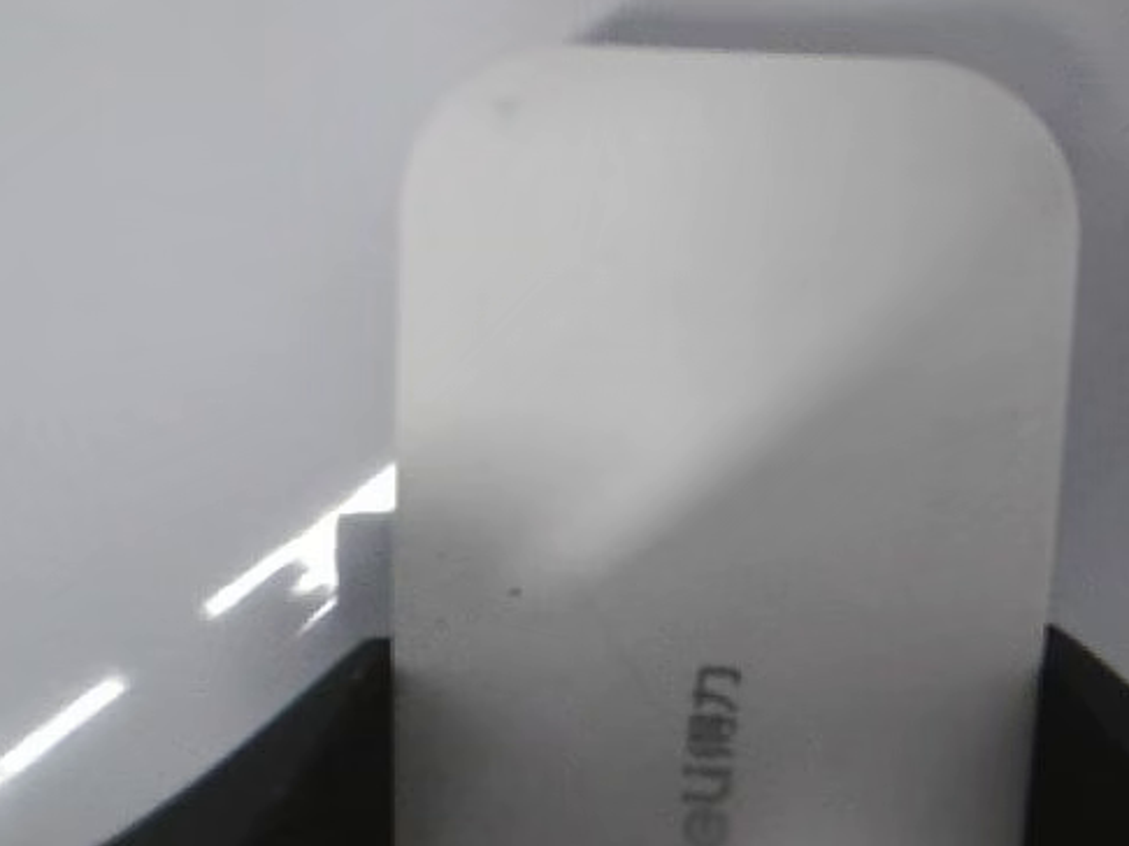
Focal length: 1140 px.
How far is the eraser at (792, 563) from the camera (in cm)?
10.5
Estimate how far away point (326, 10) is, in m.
0.141
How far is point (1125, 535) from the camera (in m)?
0.152
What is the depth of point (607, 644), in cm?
10.4
